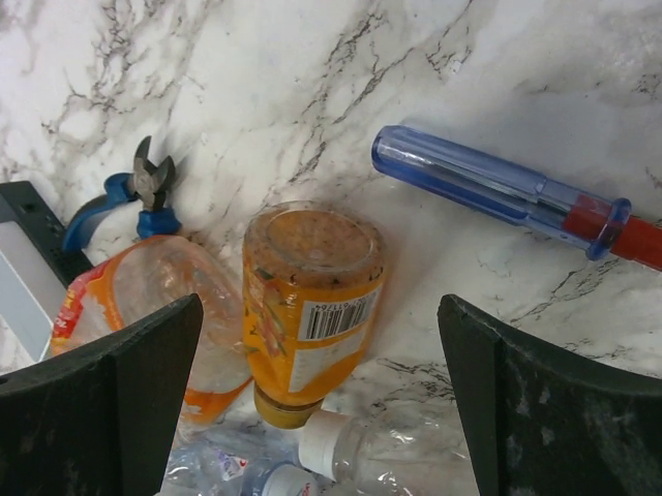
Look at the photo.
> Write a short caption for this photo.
Bottles and hand tools on marble
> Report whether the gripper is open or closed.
The gripper is open.
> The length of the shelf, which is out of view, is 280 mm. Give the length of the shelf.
The shelf is 280 mm long.
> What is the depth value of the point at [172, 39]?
approx. 226 millimeters
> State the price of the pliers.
Can't tell from the photo
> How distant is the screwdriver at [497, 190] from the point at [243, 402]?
approx. 227 millimeters
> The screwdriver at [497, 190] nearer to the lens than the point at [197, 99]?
yes
